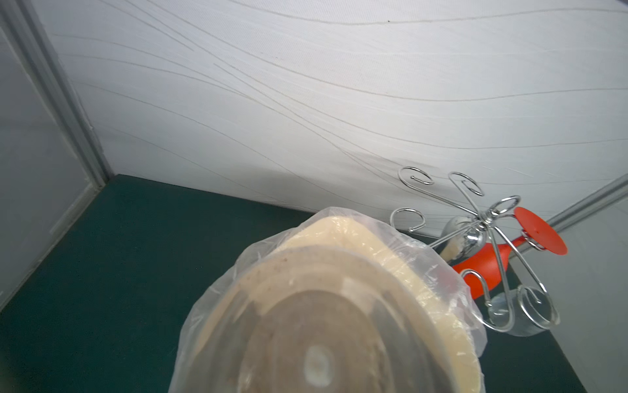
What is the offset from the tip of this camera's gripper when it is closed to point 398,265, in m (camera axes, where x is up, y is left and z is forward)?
(-0.025, -0.093, 0.137)

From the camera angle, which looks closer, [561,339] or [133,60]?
[133,60]

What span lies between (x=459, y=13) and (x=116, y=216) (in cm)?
70.0

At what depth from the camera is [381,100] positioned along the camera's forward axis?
39.7 cm

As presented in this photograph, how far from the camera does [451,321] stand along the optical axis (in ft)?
0.686

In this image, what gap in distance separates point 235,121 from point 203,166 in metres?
0.150

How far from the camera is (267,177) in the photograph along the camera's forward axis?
20.97 inches

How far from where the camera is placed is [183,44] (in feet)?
1.117

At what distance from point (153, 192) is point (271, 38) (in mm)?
426

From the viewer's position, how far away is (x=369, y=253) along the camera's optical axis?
0.798ft

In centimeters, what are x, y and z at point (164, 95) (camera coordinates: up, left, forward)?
(16.0, 26.4, 39.7)

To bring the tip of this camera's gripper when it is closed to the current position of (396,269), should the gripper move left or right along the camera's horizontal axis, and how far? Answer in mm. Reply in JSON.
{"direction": "right", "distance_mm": 90}

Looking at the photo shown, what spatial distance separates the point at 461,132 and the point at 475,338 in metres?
0.365

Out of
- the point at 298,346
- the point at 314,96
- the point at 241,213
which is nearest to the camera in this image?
the point at 298,346

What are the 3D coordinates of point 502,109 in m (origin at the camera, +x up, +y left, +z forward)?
(0.139, -0.356, 0.408)

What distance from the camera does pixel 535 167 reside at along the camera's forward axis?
1.652 feet

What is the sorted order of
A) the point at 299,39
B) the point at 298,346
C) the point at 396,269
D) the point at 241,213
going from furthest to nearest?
the point at 241,213 → the point at 299,39 → the point at 396,269 → the point at 298,346

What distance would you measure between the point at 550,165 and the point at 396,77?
444 mm

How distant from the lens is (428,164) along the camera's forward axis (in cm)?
50.0

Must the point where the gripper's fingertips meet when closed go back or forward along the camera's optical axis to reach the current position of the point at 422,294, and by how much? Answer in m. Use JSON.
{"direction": "forward", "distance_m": 0.123}

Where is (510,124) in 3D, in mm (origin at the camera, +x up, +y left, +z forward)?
(119, -392, 430)

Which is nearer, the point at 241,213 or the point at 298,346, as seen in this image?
the point at 298,346

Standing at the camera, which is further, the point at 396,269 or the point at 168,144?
the point at 168,144

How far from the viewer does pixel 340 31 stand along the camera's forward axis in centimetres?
32.5

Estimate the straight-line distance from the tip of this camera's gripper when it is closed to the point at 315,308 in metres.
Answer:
0.144

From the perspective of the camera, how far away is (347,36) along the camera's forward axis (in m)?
0.331

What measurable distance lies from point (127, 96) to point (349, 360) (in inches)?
20.42
